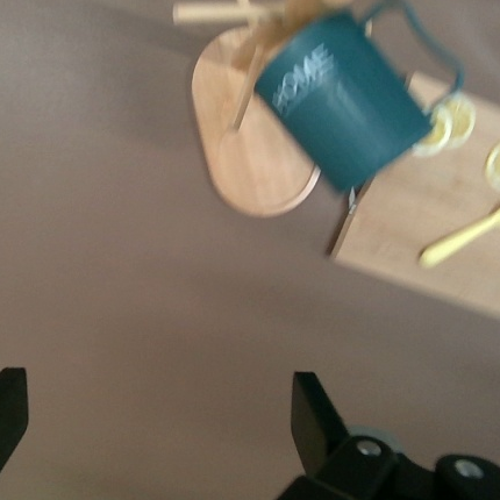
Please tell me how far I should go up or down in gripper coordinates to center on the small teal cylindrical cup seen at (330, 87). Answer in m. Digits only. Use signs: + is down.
-0.134
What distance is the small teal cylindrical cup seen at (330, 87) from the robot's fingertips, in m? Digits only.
0.197
